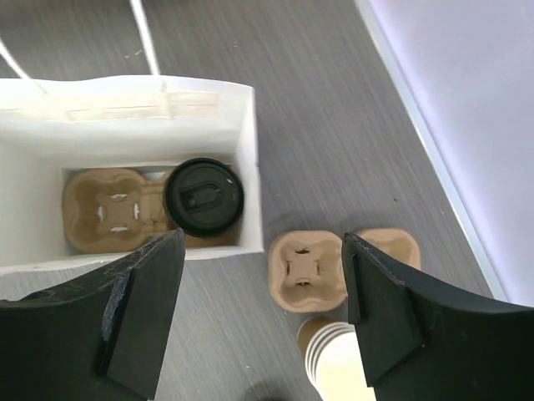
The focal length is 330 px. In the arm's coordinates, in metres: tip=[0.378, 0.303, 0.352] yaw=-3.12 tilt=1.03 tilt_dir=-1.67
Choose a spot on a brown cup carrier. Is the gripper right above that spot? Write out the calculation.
Brown cup carrier: at (306, 280)
Spot straight below the gripper: (224, 243)
Offset right in the picture: about 0.123 m
Offset up in the picture: about -0.050 m
Picture right, in the arm's axes = (cos(yaw), sin(yaw)) = (cos(-3.12), sin(-3.12)) = (-1.000, -0.022)
Picture up, in the arm's axes = (-sin(yaw), cos(yaw)) = (0.022, -1.000)
Move = offset right * picture right + offset up * picture up = 0.123 * (-1.000, -0.022) + (-0.050) * (0.022, -1.000) = (-0.124, 0.047) m
Target = tip + move = (0.378, 0.303) + (-0.124, 0.047) = (0.254, 0.350) m
Length of the move = sqrt((-0.124)^2 + 0.047^2) = 0.133 m
Lined up (within 0.02 m)? 0.133 >= 0.02, so no
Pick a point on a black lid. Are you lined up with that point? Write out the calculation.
Black lid: at (203, 195)
Spot straight below the gripper: (224, 243)
Offset right in the picture: about -0.026 m
Offset up in the picture: about 0.050 m
Picture right, in the arm's axes = (cos(yaw), sin(yaw)) = (cos(-3.12), sin(-3.12)) = (-1.000, -0.022)
Picture up, in the arm's axes = (-sin(yaw), cos(yaw)) = (0.022, -1.000)
Move = offset right * picture right + offset up * picture up = -0.026 * (-1.000, -0.022) + 0.050 * (0.022, -1.000) = (0.027, -0.049) m
Target = tip + move = (0.378, 0.303) + (0.027, -0.049) = (0.405, 0.254) m
Length of the move = sqrt(0.027^2 + (-0.049)^2) = 0.056 m
Lined up (within 0.02 m)? 0.056 >= 0.02, so no
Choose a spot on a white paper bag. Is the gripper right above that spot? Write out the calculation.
White paper bag: at (62, 129)
Spot straight below the gripper: (224, 243)
Offset right in the picture: about -0.145 m
Offset up in the picture: about 0.091 m
Picture right, in the arm's axes = (cos(yaw), sin(yaw)) = (cos(-3.12), sin(-3.12)) = (-1.000, -0.022)
Picture up, in the arm's axes = (-sin(yaw), cos(yaw)) = (0.022, -1.000)
Move = offset right * picture right + offset up * picture up = -0.145 * (-1.000, -0.022) + 0.091 * (0.022, -1.000) = (0.147, -0.088) m
Target = tip + move = (0.378, 0.303) + (0.147, -0.088) = (0.525, 0.215) m
Length of the move = sqrt(0.147^2 + (-0.088)^2) = 0.171 m
Lined up (within 0.02 m)? 0.171 >= 0.02, so no
